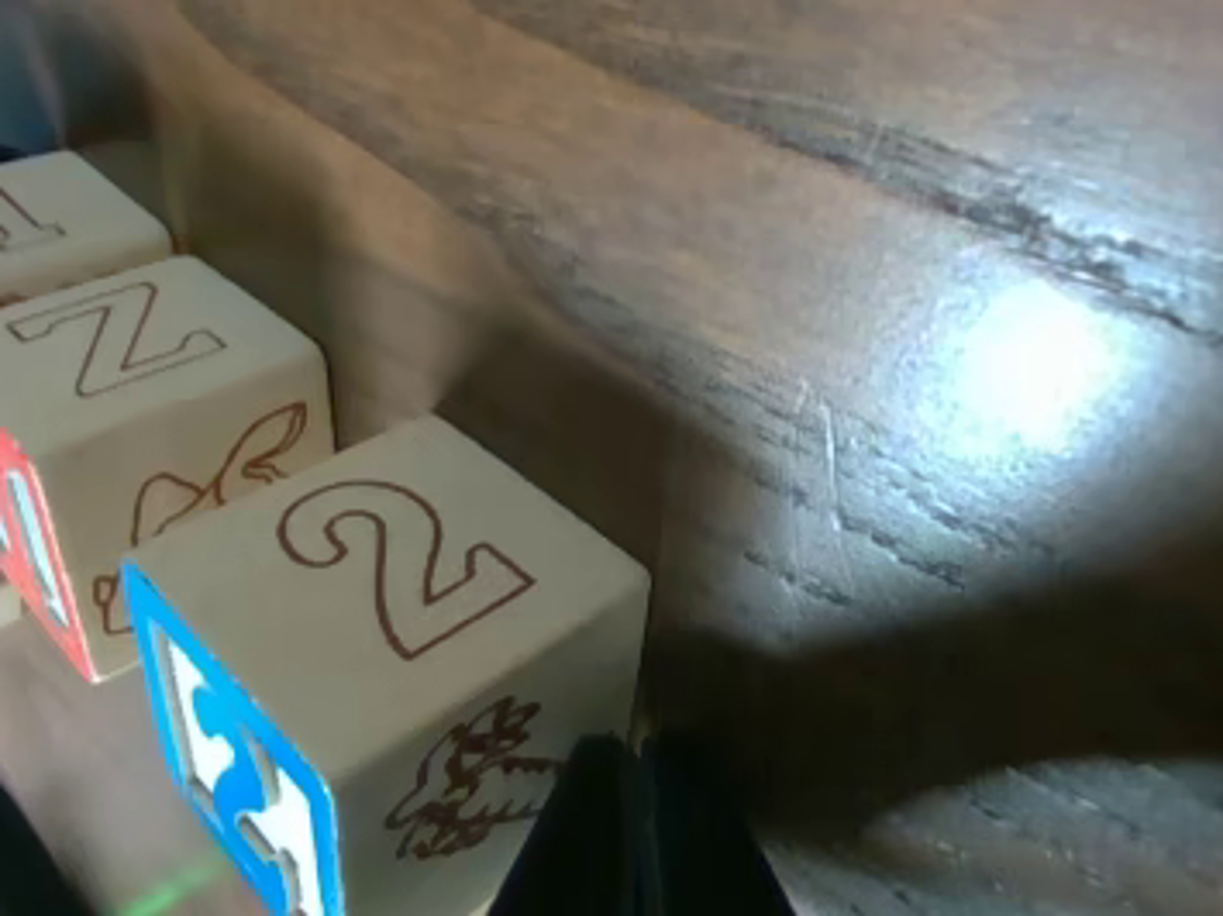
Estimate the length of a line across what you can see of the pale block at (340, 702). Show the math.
Real size ≈ 4.1 cm
Endpoints: (200, 814), (575, 517)
Apparent size = √((575 - 200)² + (814 - 517)²) = 478 px
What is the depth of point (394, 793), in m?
0.077
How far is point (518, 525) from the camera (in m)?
0.090
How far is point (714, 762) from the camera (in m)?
0.090
